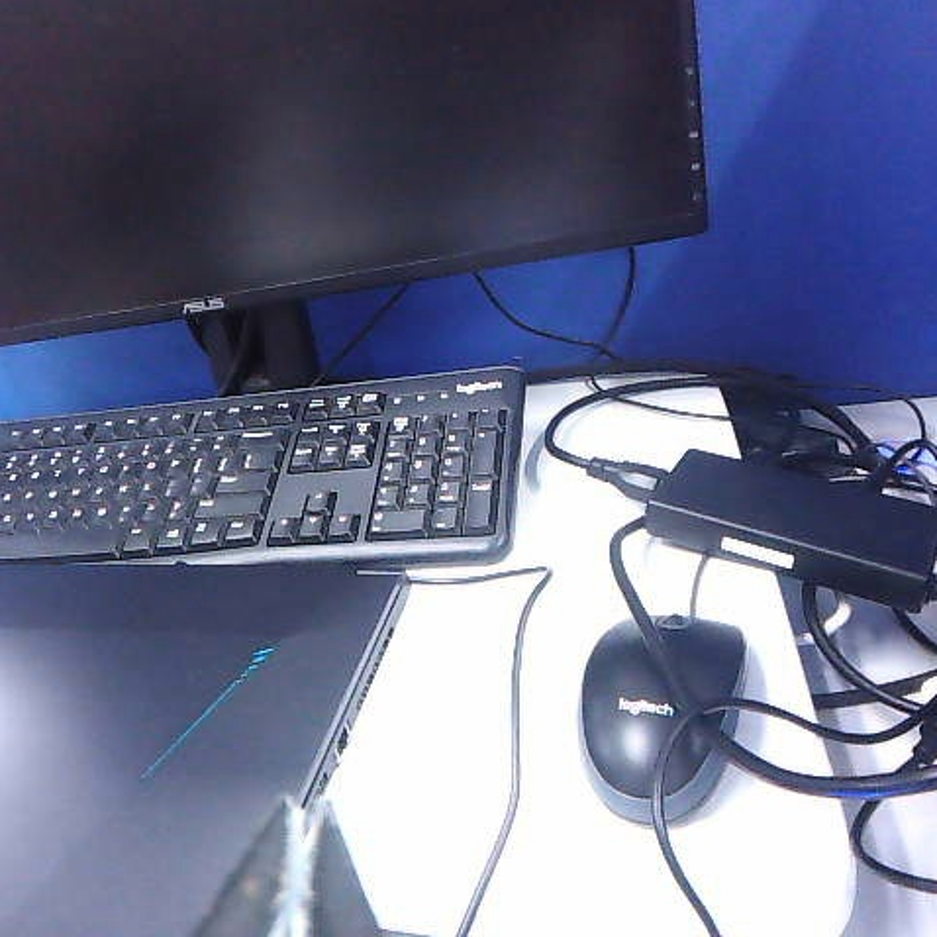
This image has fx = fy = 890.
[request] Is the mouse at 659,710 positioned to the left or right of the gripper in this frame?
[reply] right
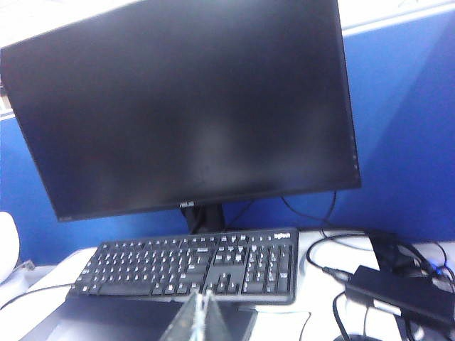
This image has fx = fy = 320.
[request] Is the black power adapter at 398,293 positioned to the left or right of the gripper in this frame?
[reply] right
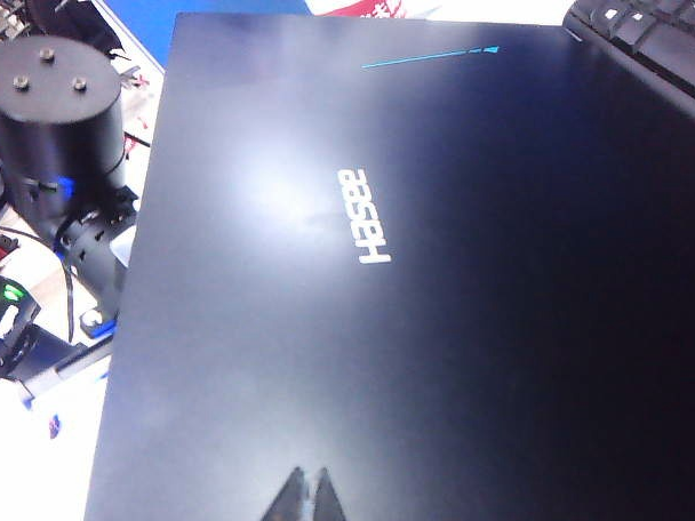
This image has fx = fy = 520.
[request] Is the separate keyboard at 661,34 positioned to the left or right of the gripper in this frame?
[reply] right
